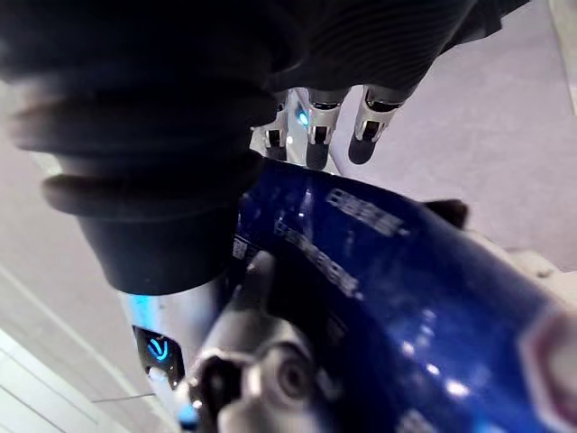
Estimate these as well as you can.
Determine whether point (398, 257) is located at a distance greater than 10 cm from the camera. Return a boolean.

False

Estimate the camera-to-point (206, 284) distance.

Looks like 6.9 cm.

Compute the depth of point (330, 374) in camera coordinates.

Somewhere near 6.2 cm.

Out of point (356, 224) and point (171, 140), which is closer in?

Pretty sure it's point (171, 140).

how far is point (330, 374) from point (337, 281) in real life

My estimate is 2.1 cm.

